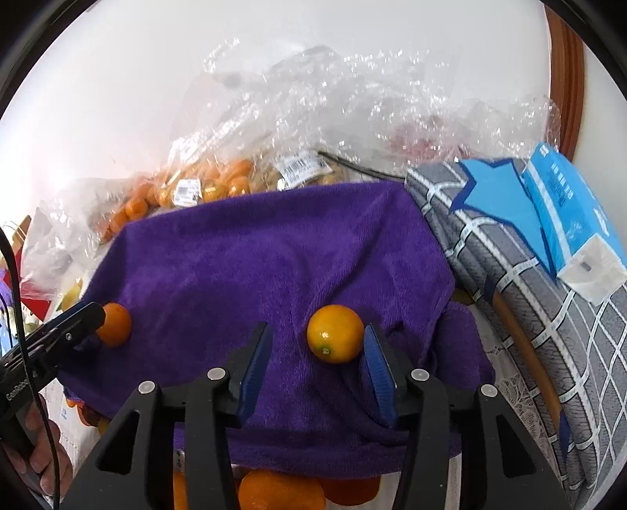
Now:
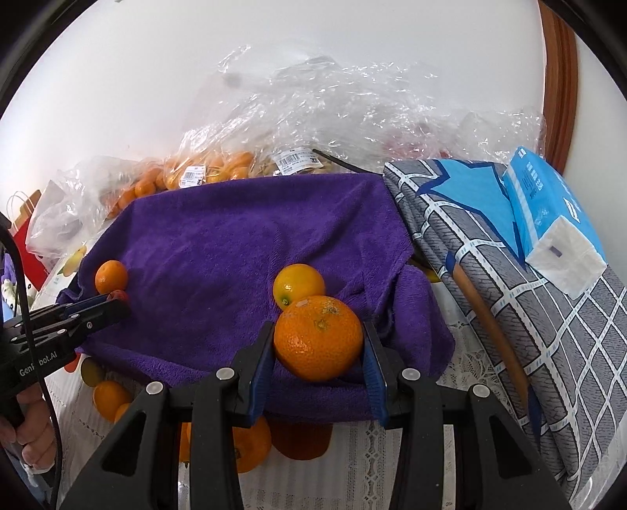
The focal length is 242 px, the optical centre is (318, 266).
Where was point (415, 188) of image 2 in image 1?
[448, 203]
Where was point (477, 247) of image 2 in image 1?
[520, 275]
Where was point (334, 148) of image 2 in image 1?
[345, 150]
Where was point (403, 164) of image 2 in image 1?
[428, 170]
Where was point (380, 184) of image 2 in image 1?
[404, 195]
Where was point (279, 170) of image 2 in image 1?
[284, 179]
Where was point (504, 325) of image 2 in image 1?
[544, 357]
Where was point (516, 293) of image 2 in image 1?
[557, 324]
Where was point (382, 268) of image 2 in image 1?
[422, 302]
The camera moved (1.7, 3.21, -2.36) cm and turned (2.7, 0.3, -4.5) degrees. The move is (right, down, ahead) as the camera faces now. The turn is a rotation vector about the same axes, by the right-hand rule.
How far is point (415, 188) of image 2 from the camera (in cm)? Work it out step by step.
Same point in image 1: (448, 203)
Lens distortion: too large to triangulate
Depth by eye ≈ 17.7 cm
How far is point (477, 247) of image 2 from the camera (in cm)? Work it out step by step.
Same point in image 1: (520, 275)
Lens distortion: too large to triangulate
Depth by eye ≈ 13.1 cm
